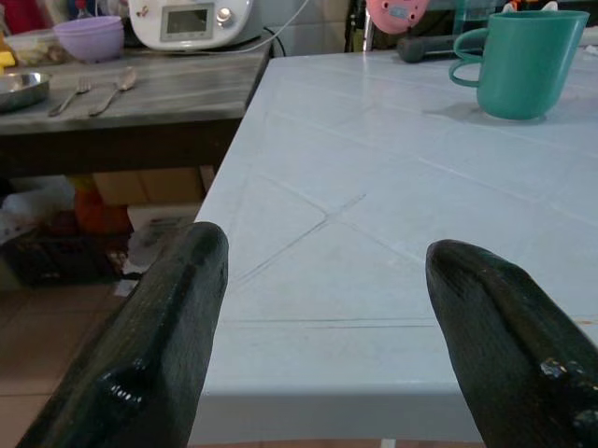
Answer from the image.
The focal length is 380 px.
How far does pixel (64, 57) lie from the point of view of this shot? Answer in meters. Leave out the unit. 0.875
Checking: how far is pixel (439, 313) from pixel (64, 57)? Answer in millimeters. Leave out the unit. 1056
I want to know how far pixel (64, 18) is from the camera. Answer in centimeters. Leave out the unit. 101.5
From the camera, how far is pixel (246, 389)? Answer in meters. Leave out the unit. 0.156
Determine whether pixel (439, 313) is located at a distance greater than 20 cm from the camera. nope
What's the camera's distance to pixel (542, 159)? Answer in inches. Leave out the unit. 12.3
